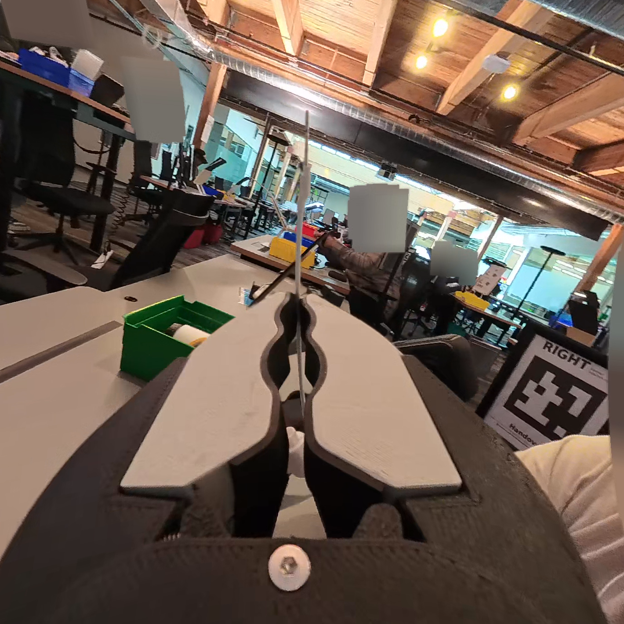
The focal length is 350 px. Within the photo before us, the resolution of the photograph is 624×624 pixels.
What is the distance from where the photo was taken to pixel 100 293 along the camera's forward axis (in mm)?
856

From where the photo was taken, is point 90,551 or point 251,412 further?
point 251,412

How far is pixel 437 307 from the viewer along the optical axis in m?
4.899

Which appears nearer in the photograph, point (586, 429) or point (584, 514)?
point (584, 514)

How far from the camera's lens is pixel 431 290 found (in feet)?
15.547

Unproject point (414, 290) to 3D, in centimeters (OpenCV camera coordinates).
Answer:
(68.5, -14.0, 241.8)

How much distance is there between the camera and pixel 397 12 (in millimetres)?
4161

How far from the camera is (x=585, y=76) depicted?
13.272 feet

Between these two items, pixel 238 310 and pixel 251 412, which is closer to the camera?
pixel 251 412

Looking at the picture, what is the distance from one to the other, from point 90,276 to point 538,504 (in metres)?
1.770

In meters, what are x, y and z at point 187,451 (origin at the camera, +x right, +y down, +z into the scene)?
(-0.025, 0.028, 0.068)

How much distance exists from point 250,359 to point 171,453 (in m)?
0.031

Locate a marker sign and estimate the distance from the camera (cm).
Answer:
(554,393), 80.9 cm

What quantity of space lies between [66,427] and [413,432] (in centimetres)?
51.6

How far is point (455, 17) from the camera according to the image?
3.897 metres

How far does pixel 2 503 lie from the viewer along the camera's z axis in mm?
330

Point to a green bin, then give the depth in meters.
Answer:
[157,338], 0.565 meters

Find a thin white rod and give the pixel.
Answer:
[303,184]

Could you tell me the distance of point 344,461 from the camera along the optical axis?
0.223 ft

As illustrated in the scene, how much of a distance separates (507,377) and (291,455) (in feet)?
2.734
